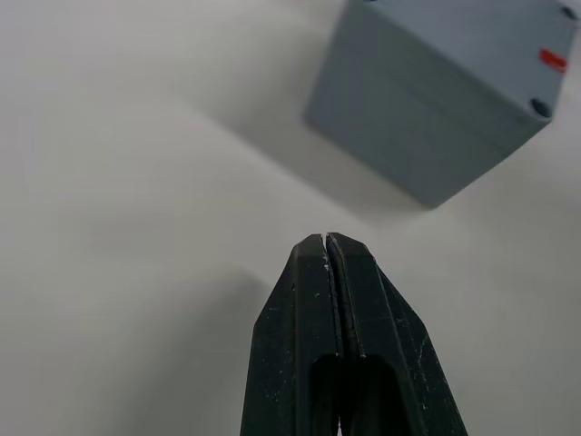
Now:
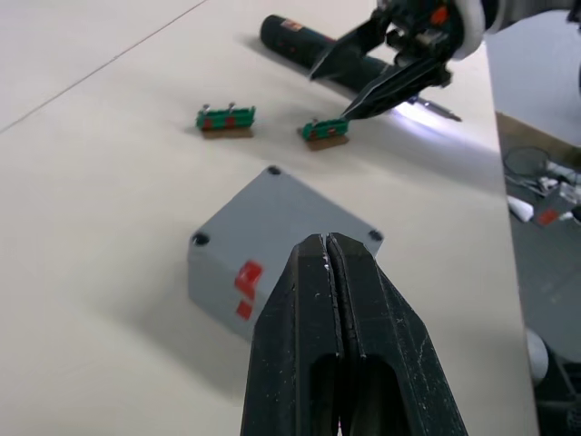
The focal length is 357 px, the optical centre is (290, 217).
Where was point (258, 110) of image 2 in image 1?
out of view
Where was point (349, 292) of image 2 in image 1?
on the gripper
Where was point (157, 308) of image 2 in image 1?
[275, 87]
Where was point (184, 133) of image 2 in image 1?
out of view
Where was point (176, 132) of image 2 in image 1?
out of view
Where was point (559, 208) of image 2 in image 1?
out of view
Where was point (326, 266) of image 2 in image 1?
on the gripper
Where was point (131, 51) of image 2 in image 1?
out of view
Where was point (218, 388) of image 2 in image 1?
[338, 183]
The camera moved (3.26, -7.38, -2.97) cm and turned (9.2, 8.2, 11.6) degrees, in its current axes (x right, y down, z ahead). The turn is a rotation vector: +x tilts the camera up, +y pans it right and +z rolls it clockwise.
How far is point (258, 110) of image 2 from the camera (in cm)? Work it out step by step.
Same point in image 1: out of view, so can't triangulate
Depth by eye: about 31.9 cm
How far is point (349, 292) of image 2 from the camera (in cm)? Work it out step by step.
Same point in image 1: it moves with the camera, so can't triangulate
Depth by eye: about 6.7 cm
